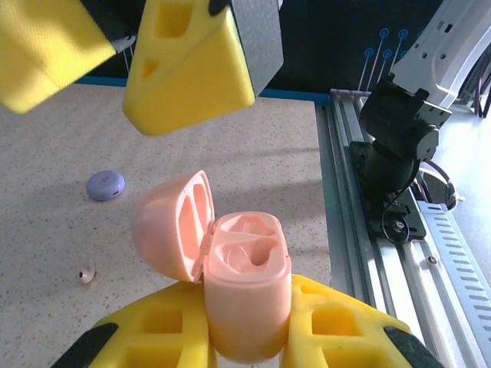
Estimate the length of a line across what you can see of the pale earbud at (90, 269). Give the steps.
True size ≈ 2.6 cm
Edge pixels: (81, 282), (95, 263)
Size in pixels = √((95 - 81)² + (282 - 263)²) = 24 px
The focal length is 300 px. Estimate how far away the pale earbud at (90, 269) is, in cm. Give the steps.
Depth = focal length × true size / size in pixels = 300 × 2.6 / 24 = 32.5 cm
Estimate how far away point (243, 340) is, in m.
0.062
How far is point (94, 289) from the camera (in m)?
0.312
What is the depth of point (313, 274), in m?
0.330
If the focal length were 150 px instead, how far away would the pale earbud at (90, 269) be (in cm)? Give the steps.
Depth = focal length × true size / size in pixels = 150 × 2.6 / 24 = 16.2 cm
